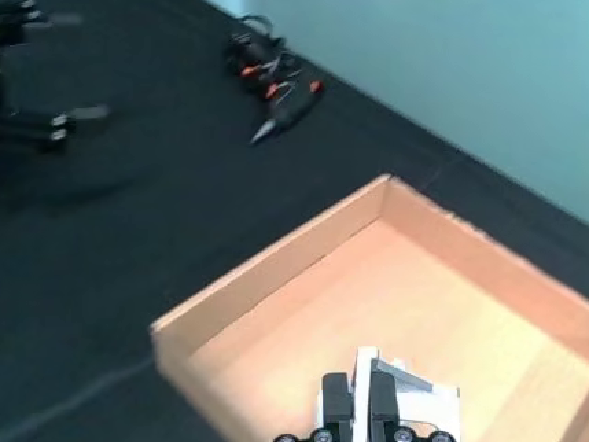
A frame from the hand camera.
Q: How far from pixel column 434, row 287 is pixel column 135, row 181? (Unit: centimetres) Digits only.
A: 23.7
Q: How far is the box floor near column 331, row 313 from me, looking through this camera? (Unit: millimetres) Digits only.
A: 344
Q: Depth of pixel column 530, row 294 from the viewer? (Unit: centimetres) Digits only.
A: 34.5
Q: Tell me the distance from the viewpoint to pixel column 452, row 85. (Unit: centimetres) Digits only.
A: 79.5
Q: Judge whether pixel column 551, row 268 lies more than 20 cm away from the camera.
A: Yes
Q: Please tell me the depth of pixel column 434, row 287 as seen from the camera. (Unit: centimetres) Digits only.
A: 36.9
